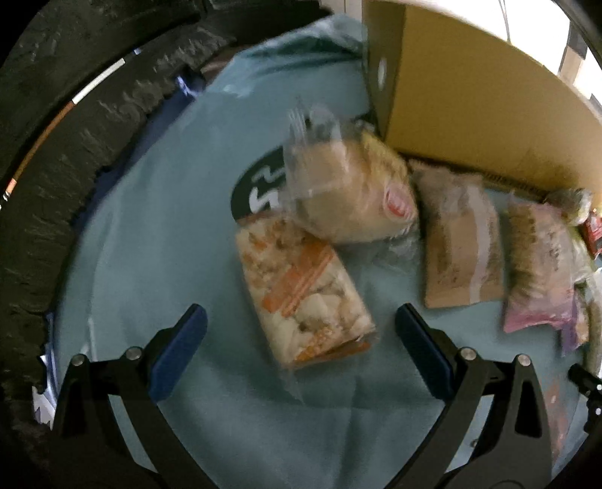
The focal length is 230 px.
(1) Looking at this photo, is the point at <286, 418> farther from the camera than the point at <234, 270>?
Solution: No
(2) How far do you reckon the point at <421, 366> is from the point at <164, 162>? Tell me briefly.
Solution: About 242 mm apart.
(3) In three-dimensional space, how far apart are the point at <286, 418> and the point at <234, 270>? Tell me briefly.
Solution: 90 mm
